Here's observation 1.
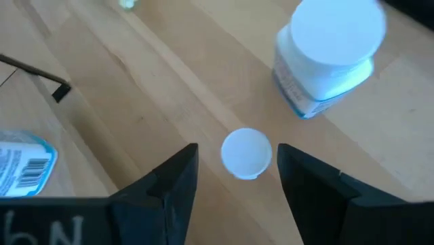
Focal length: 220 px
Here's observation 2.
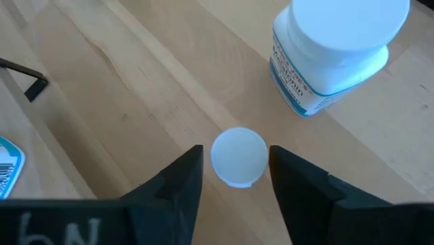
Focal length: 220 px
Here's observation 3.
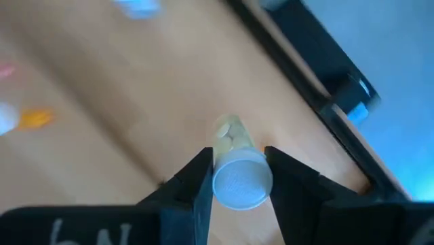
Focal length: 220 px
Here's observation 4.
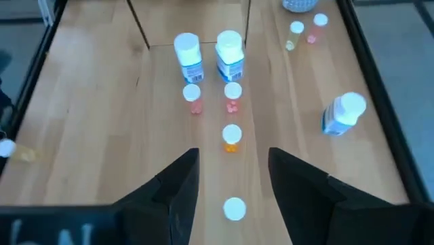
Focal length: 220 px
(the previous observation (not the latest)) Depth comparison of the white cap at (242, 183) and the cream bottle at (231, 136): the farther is the cream bottle.
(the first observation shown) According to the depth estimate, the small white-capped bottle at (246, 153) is 114 millimeters from the camera.
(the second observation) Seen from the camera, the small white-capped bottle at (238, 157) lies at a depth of 98 millimeters.
